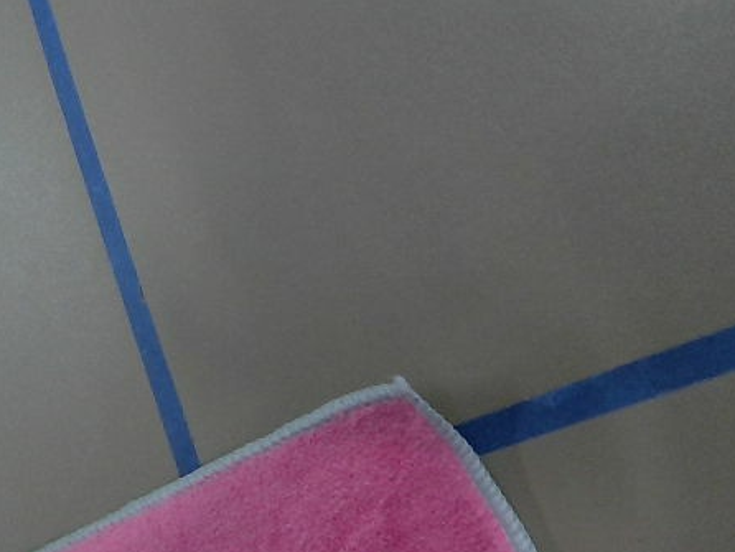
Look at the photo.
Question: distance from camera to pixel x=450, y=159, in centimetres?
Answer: 22.6 centimetres

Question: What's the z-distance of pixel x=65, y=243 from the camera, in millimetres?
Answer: 291 millimetres

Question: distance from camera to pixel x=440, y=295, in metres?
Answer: 0.227 metres

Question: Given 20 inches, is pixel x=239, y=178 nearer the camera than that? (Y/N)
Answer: Y

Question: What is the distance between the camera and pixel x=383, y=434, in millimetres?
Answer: 232 millimetres

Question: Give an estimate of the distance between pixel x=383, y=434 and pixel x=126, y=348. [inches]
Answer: 4.2 inches

